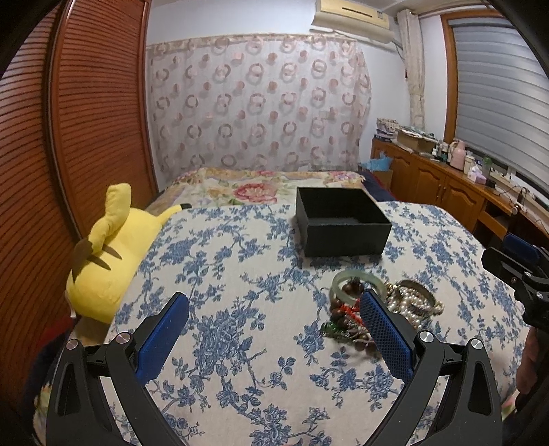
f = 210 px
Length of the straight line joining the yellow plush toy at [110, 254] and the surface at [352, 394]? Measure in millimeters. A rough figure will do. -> about 586 millimetres
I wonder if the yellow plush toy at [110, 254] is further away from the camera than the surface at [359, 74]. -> no
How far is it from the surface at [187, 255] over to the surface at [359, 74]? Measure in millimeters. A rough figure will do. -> about 2395 millimetres
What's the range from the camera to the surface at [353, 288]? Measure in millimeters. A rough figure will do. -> about 240 millimetres
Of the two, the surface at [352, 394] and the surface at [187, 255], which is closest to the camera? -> the surface at [352, 394]
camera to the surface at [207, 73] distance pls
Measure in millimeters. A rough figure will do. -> about 1548 millimetres
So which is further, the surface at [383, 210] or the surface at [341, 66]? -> the surface at [341, 66]
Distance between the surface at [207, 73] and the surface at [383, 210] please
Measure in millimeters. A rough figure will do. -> about 2081 millimetres
